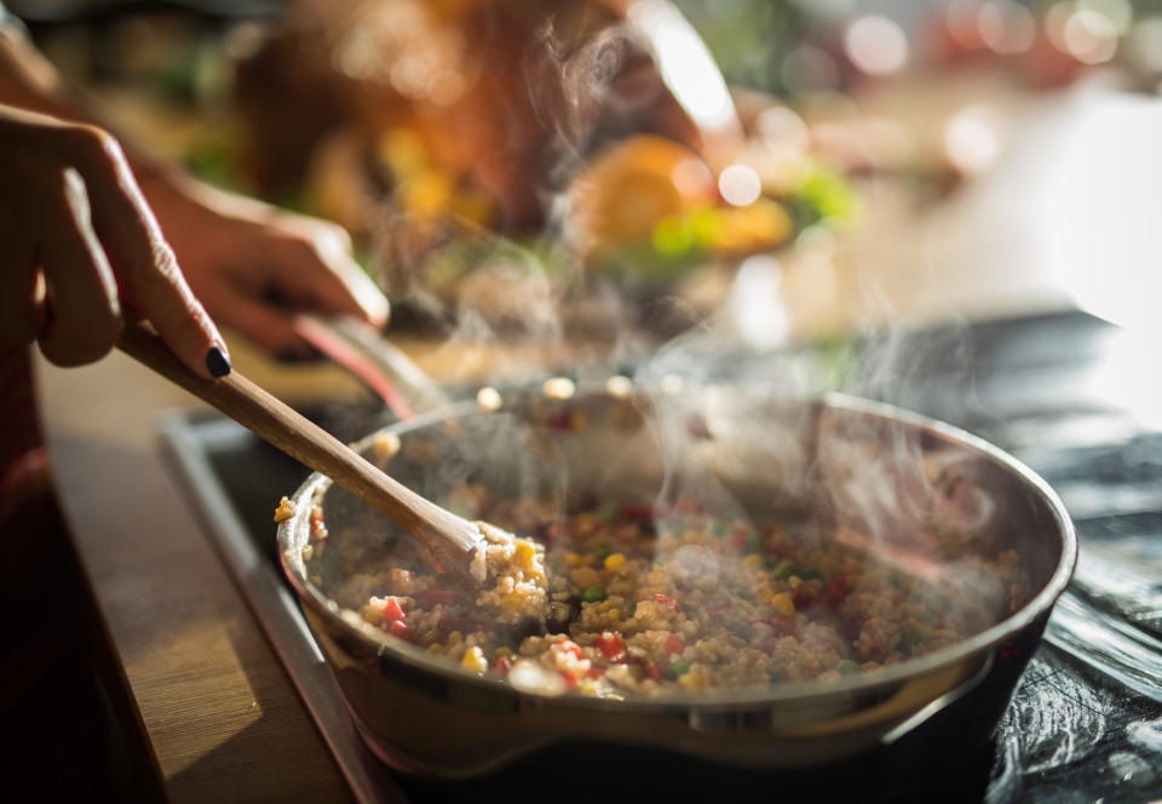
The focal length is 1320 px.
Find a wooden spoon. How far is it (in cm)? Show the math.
Pixel: (317, 451)
Edge pixels: (125, 331), (473, 552)
Apparent span = √((473 − 125)² + (552 − 331)²) = 412 px
Physical span ≈ 13.1 cm
Depth = focal length × physical span / apparent span = 1320 × 13.1 / 412 = 42.0 cm
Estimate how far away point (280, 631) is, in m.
0.473
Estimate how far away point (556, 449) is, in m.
0.563
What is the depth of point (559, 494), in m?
0.567
